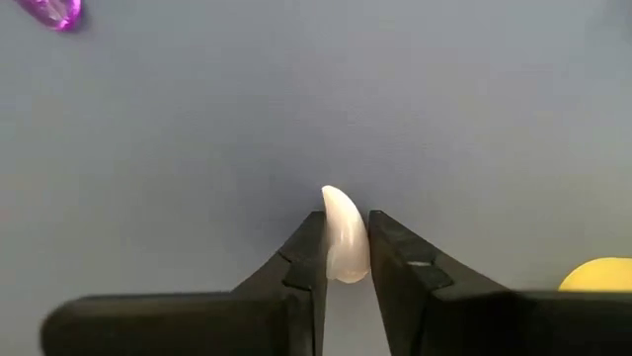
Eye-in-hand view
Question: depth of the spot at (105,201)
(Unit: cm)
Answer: 9.6 centimetres

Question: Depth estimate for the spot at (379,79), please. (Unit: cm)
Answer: 9.8 centimetres

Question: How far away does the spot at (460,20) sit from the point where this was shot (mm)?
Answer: 97 millimetres

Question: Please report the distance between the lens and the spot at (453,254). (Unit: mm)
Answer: 116 millimetres

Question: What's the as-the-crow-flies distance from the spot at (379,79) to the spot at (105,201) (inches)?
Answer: 3.6 inches

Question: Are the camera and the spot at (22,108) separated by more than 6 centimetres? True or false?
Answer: true

